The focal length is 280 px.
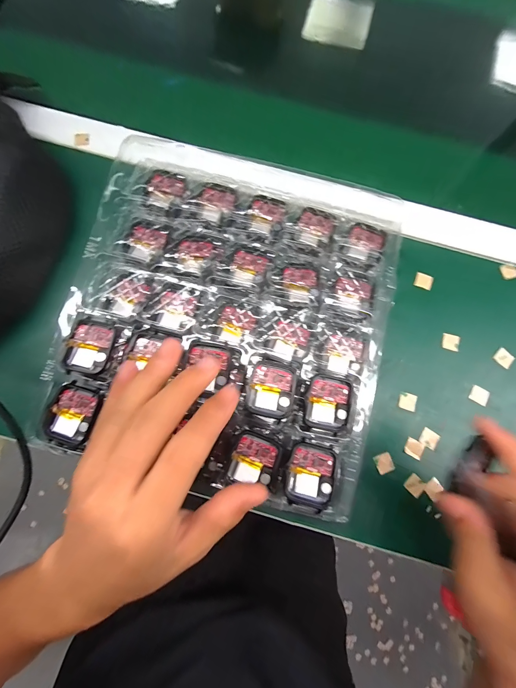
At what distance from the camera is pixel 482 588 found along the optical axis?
17.1cm

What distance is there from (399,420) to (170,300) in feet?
0.77

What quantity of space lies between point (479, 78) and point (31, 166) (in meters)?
0.85

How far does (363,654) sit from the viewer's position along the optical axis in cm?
82.3

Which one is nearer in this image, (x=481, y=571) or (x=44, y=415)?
(x=481, y=571)

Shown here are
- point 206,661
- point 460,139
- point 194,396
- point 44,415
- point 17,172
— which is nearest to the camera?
point 194,396

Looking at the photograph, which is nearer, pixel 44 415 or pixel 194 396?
pixel 194 396

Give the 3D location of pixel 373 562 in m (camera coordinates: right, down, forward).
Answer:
(0.356, 0.675, 0.868)

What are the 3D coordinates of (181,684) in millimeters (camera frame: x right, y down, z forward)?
(-73, 324, 268)

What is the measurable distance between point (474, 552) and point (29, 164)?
46.1 centimetres

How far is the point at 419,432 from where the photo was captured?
260 mm

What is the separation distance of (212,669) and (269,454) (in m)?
0.24

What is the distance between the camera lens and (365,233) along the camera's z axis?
0.880ft

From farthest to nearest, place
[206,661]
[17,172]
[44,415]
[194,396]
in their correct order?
[206,661]
[17,172]
[44,415]
[194,396]

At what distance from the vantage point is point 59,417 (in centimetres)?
22.3

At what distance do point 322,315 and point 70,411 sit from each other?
22.1 centimetres

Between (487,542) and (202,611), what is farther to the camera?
(202,611)

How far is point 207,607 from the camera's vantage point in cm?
30.5

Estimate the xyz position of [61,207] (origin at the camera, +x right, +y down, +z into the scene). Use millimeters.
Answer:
(-193, -134, 276)

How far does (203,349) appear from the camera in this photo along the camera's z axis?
22.6 cm

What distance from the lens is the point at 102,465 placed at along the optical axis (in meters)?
0.14

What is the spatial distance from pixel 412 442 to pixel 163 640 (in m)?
0.32

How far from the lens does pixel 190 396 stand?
155 millimetres
